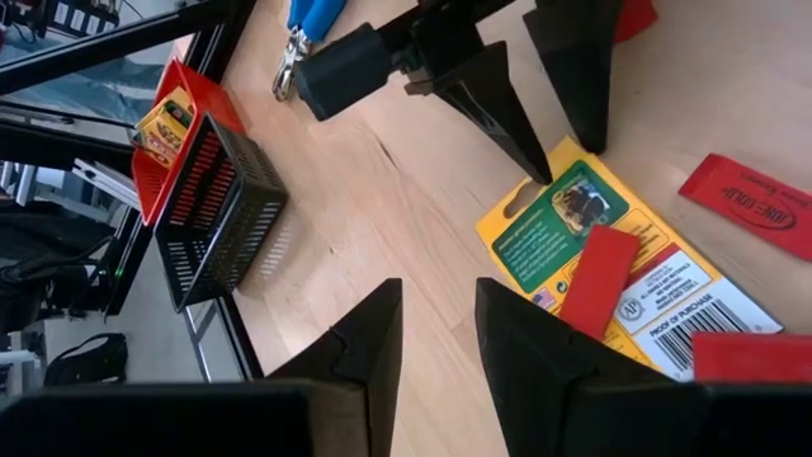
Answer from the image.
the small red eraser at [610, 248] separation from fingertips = 4.4 inches
